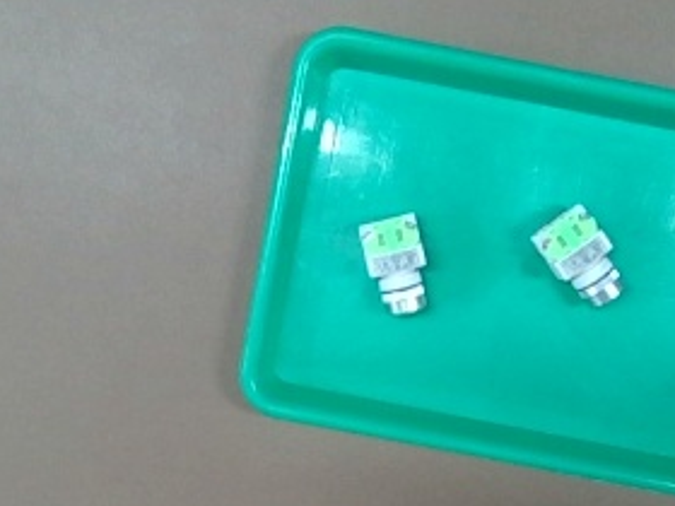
### Is the gap between the camera and the spot at <104, 446> smaller than 100 centimeters?
Yes.

### What's the distance between the spot at <104, 446> and the spot at <382, 408> (cm)? Just the number.
19.7

### Judge whether the spot at <382, 408> lies more than 200 centimeters away from the camera.
No.

### Is the spot at <244, 128> less than 130 centimeters out from the lens?
Yes.

### Estimate the camera's range to the spot at <642, 3>. Answer in cm. Just the number.
62.8

### I want to know how far the spot at <10, 415> is from the camera. Answer in cm. Just the number.
64.3

### Along the viewing direction, how far away is the spot at <502, 150> (cm)? Just the number.
63.0

### From the camera, how far is the spot at <186, 87> (cm)? Just the number.
63.3

